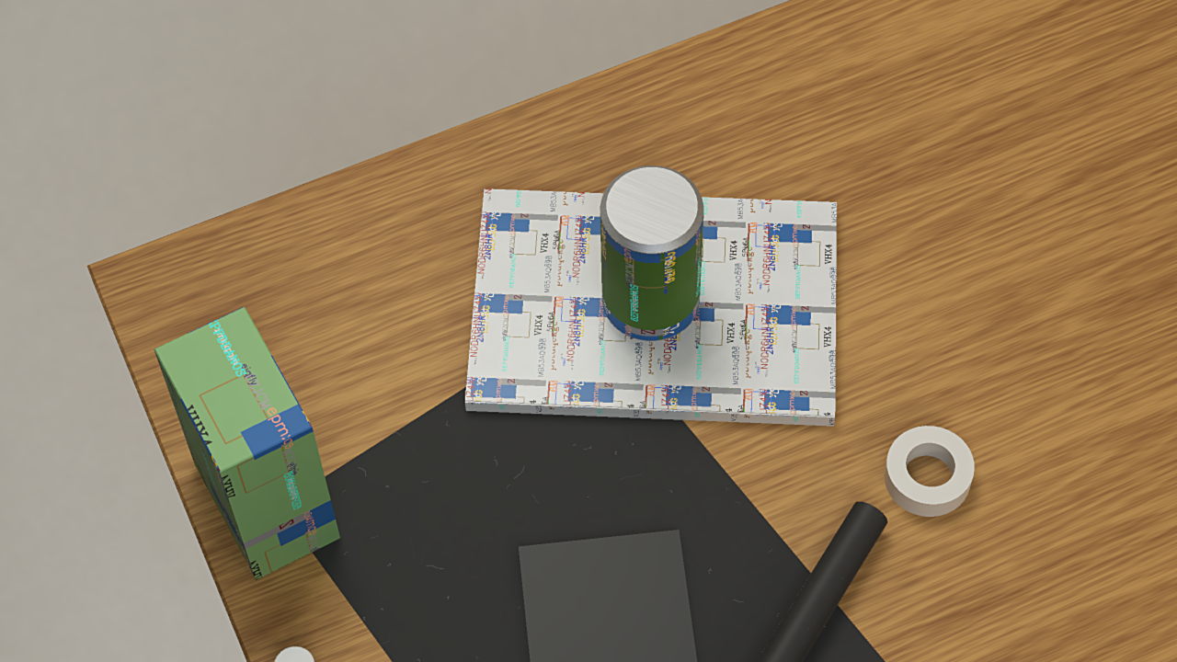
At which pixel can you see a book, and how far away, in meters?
(691, 374), 1.632 meters

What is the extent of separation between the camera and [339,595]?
1.57m

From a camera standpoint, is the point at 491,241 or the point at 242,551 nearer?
the point at 242,551

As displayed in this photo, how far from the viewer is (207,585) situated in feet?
7.84

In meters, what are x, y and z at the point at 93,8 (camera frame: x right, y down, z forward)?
(-0.553, -0.360, 2.734)

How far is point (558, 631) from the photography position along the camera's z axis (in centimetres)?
155.1

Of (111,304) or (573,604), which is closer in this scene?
(573,604)

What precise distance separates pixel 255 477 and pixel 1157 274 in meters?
0.64

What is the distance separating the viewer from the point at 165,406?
164.1cm

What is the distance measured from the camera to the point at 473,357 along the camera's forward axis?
1.64 metres

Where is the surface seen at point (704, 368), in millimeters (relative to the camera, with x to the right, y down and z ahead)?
(78, 25, 1634)

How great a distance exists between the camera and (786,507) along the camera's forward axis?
1.60 m

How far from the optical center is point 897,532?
1.59m

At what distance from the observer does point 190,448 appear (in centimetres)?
158.0

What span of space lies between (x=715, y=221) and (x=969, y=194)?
0.595 feet

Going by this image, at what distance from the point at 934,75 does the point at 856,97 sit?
60 mm

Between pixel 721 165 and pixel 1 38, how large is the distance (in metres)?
1.25

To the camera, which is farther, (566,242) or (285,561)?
(566,242)
